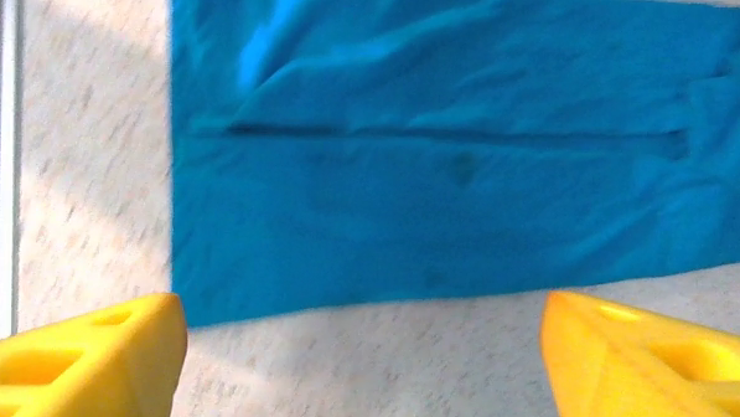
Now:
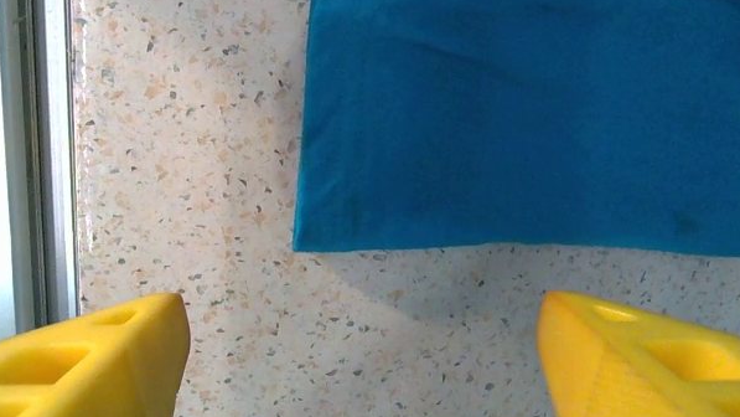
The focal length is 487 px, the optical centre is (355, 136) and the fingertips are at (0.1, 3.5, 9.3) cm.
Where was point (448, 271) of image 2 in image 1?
[287, 336]
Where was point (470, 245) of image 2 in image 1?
[297, 313]
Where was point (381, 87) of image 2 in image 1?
[219, 217]
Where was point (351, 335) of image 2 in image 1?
[224, 394]
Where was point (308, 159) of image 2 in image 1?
[176, 266]
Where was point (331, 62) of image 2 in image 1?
[185, 206]
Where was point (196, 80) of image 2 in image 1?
[100, 230]
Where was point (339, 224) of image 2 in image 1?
[199, 303]
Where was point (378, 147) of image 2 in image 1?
[222, 253]
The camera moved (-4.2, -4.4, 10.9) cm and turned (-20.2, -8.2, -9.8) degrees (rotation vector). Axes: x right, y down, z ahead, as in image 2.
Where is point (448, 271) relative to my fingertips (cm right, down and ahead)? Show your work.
Match in image 1: (287, 336)
Lens distortion: small
Without the rotation = (287, 336) rotated by (20.2, 8.2, 9.8) degrees = (344, 146)
Disparity in y = 146 - 271 = -125 px
Pixels from centre = 146 - 136 = 10 px
Depth = (focal length · move down - pixels from centre · move ahead) / disparity = (487 · (-4.4) - 10 · 10.9) / (-125) = (-2142.8 - 109) / (-125) = -2251.8 / (-125) = 18.0 cm
Right of the camera = (x - centre x) · depth / focal length = (448 - 355) · 18.0 / 487 = 3.4 cm
Down from the camera = (y - centre y) · depth / focal length = (271 - 136) · 18.0 / 487 = 5.0 cm
From the fingertips = (right, down, depth) - fingertips = (3.4, 5.0, 18.0) - (0.1, 3.5, 9.3) = (3.3, 1.5, 8.7) cm
Is that point where the fingertips would close? no
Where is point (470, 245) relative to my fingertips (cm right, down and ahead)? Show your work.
Match in image 1: (297, 313)
Lens distortion: small
Without the rotation = (297, 313) rotated by (20.2, 8.2, 9.8) degrees = (356, 128)
Disparity in y = 128 - 245 = -117 px
Pixels from centre = 128 - 136 = -8 px
Depth = (focal length · move down - pixels from centre · move ahead) / disparity = (487 · (-4.4) - (-8) · 10.9) / (-117) = (-2142.8 - (-87.2)) / (-117) = -2055.6 / (-117) = 17.6 cm
Right of the camera = (x - centre x) · depth / focal length = (470 - 355) · 17.6 / 487 = 4.2 cm
Down from the camera = (y - centre y) · depth / focal length = (245 - 136) · 17.6 / 487 = 3.9 cm
From the fingertips = (right, down, depth) - fingertips = (4.2, 3.9, 17.6) - (0.1, 3.5, 9.3) = (4.1, 0.4, 8.3) cm
Is that point where the fingertips would close? no
